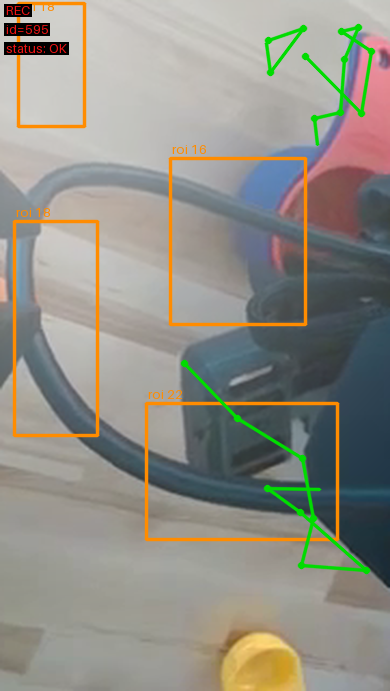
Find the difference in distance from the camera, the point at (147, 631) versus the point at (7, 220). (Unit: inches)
15.3 inches
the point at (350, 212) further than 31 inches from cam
nope
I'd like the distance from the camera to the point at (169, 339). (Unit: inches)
16.0 inches
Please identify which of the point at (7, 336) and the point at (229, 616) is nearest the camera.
the point at (7, 336)
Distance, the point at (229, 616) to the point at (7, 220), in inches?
18.0 inches
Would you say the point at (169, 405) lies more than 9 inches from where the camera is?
yep
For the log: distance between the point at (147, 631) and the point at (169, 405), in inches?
6.1 inches
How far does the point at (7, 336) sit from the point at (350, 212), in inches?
11.1 inches
